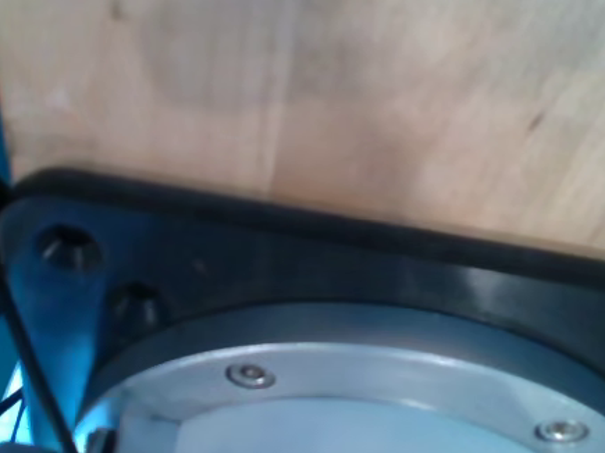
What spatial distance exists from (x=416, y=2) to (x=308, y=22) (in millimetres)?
14

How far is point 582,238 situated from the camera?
0.441 ft

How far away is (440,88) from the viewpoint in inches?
4.49

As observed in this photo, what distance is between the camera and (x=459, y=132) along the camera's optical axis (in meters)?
0.120

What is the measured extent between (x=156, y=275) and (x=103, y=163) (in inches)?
0.93

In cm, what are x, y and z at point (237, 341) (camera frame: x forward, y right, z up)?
(13.9, -1.1, -1.9)

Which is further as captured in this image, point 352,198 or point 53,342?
point 53,342

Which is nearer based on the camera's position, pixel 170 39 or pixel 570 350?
pixel 170 39

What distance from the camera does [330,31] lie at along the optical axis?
0.108 meters

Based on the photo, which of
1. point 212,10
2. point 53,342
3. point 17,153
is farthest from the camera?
point 53,342

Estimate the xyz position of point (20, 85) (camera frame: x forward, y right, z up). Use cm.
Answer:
(12.0, -4.1, 2.0)

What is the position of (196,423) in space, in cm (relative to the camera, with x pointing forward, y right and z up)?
(15.1, -1.9, -3.5)

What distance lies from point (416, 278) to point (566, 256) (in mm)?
23

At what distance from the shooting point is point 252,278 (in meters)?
0.142

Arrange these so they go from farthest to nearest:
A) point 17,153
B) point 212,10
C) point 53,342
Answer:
1. point 53,342
2. point 17,153
3. point 212,10

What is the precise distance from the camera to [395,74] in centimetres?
11.3

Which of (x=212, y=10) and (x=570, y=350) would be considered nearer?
(x=212, y=10)

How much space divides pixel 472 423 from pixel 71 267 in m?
0.073

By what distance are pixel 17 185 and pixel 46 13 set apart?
36 millimetres

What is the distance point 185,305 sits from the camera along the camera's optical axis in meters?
0.148

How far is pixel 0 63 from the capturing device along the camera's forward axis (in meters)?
0.118

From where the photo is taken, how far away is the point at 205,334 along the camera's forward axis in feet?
0.462
